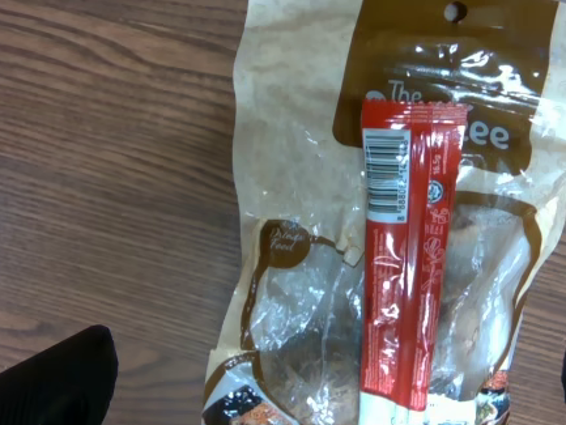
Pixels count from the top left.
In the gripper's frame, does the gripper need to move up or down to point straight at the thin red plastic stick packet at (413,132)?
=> Up
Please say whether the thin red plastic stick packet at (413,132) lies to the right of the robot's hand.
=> Yep
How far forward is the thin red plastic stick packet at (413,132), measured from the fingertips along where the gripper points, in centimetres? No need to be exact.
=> Approx. 6 centimetres
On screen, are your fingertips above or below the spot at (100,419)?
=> Above
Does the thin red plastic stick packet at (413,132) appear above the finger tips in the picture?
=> Yep
